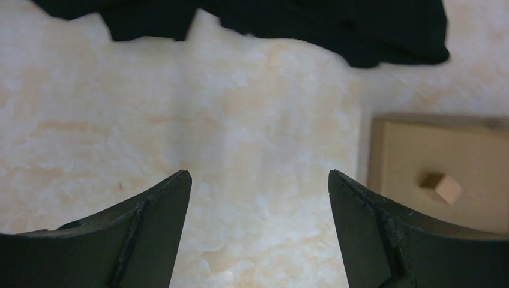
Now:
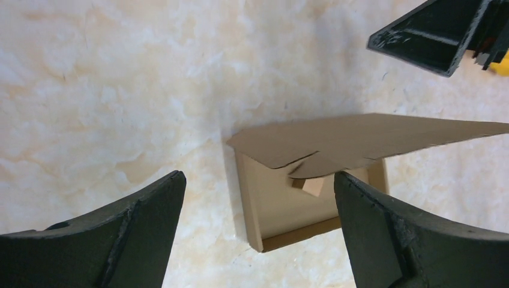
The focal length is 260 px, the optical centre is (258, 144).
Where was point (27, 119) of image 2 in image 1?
hidden
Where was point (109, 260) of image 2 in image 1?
on the gripper
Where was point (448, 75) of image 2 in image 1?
out of view
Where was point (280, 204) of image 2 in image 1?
out of view
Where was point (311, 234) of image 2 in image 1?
out of view
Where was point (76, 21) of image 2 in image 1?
[187, 123]
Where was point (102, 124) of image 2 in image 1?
[195, 215]
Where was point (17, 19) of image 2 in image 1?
[146, 123]
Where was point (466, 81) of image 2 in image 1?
out of view
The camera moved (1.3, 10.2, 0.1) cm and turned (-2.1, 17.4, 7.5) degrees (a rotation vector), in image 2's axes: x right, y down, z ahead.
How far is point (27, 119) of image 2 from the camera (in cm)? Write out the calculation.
Same point in image 1: hidden, so can't triangulate
Depth by eye ≈ 23.2 cm
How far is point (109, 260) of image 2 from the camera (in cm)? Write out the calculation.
Same point in image 1: it moves with the camera, so can't triangulate
Depth by eye ≈ 7.6 cm
